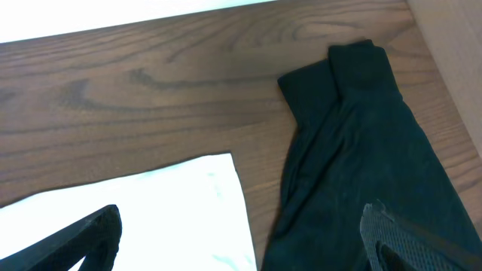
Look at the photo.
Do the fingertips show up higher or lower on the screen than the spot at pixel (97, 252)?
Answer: Higher
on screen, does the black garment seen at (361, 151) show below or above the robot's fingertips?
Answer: Above
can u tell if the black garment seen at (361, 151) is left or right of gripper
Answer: Right
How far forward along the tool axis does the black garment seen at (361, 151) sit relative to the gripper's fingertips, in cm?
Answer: ~18.3 cm
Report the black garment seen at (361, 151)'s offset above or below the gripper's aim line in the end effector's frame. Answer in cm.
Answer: Down: 6.7 cm
